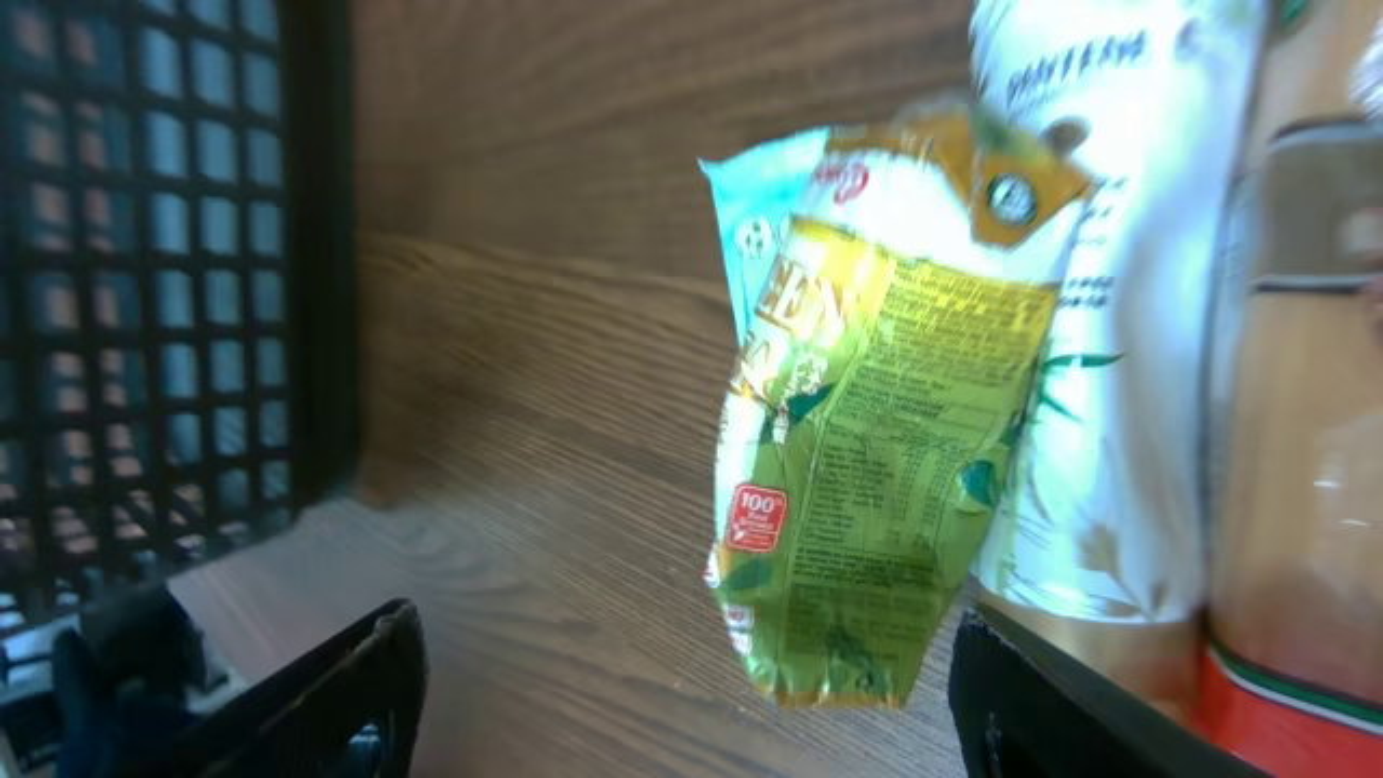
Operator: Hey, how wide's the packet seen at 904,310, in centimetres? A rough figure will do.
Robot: Approximately 6 cm.
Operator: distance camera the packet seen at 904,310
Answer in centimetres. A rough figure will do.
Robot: Approximately 14 cm.
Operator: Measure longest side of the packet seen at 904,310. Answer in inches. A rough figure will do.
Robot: Approximately 5 in.
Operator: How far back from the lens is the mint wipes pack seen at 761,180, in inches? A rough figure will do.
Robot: Approximately 8 in.
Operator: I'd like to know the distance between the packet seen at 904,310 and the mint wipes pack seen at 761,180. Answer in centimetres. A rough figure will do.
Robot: Approximately 9 cm.
